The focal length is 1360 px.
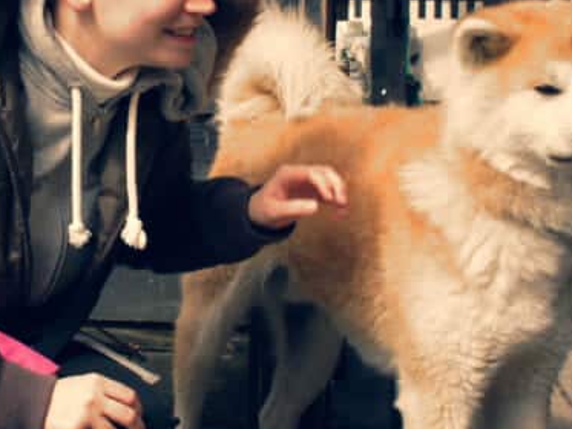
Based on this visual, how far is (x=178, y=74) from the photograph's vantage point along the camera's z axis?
2564 mm

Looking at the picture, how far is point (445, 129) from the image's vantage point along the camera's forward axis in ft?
8.73

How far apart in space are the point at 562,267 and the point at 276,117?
93 centimetres

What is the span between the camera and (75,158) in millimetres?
2445

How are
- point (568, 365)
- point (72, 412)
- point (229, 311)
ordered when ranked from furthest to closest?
point (568, 365) > point (229, 311) > point (72, 412)

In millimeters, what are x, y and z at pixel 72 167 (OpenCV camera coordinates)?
(-388, -85, 2467)

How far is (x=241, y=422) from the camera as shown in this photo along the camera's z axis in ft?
11.7

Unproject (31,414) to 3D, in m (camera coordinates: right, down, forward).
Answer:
(-0.42, 0.33, 2.24)

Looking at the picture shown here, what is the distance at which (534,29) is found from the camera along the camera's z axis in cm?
252

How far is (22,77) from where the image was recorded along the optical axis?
246 cm

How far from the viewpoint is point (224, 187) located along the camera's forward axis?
2.78 metres

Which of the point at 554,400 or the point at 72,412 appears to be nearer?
the point at 72,412

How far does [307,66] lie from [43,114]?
889 mm

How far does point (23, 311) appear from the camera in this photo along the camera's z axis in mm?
2528

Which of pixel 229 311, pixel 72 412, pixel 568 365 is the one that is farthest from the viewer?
pixel 568 365

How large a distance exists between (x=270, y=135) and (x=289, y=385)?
0.62 m

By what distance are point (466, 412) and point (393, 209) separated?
1.42 ft

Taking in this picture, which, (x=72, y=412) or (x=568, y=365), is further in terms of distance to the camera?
(x=568, y=365)

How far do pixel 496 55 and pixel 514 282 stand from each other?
426mm

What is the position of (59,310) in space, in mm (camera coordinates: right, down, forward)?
(-433, 183, 2581)

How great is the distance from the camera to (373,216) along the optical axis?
111 inches

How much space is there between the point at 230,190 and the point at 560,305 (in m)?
0.69

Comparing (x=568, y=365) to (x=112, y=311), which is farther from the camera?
(x=568, y=365)
